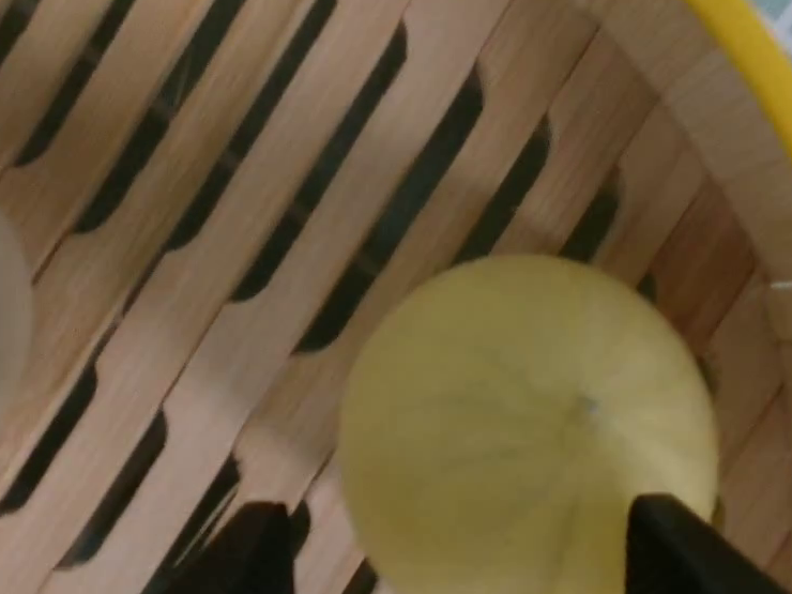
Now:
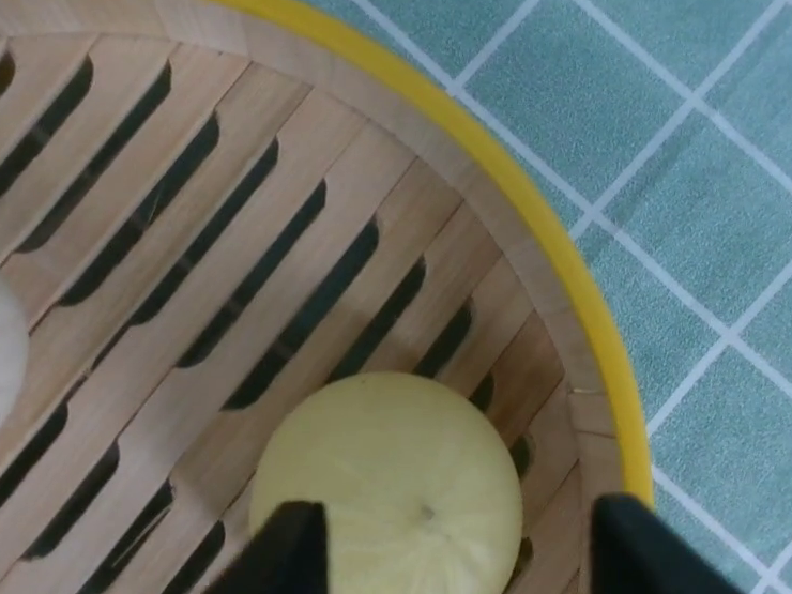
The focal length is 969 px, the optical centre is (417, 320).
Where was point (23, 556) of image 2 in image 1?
[59, 563]
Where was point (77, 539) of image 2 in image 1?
[129, 537]
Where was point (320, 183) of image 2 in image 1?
[398, 26]
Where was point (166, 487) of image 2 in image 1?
[231, 462]
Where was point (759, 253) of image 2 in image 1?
out of view
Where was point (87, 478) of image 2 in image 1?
[130, 458]
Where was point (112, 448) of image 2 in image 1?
[158, 417]
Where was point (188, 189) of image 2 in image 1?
[220, 59]
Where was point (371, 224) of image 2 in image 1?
[473, 77]
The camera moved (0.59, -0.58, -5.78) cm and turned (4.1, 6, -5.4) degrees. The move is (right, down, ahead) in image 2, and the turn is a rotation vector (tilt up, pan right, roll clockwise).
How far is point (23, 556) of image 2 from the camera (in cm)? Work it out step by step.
Same point in image 1: (59, 563)
Lens distortion: small
Corrected for the turn = (59, 563) rotated by (-4.1, -6, 5.4) degrees = (-97, 609)
Parallax in x = -97 - 23 = -120 px
Pixels from centre = -97 - 417 = -514 px
Depth = (focal length * move right - pixels from centre * move ahead) / parallax = (969 * 0.59 - (-514) * (-5.78)) / (-120) = (571.71 - 2970.92) / (-120) = -2399.21 / (-120) = 20.0 cm
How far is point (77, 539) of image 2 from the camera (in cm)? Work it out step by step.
Same point in image 1: (129, 537)
Lens distortion: small
Corrected for the turn = (129, 537) rotated by (-4.1, -6, 5.4) degrees = (-16, 586)
Parallax in x = -16 - 77 = -93 px
Pixels from centre = -16 - 417 = -433 px
Depth = (focal length * move right - pixels from centre * move ahead) / parallax = (969 * 0.59 - (-433) * (-5.78)) / (-93) = (571.71 - 2502.74) / (-93) = -1931.03 / (-93) = 20.8 cm
